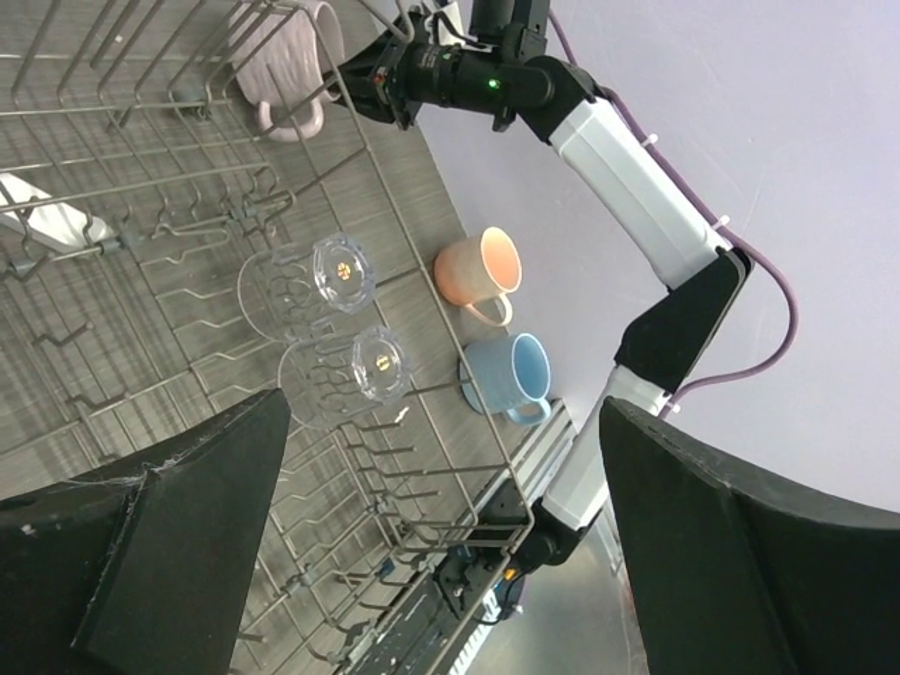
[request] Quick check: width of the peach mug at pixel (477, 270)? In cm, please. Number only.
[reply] 11.8
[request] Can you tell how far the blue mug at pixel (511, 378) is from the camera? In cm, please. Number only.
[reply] 69.7
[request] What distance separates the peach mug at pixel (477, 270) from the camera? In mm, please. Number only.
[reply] 701
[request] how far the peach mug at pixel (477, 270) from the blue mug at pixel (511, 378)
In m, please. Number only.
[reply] 0.144
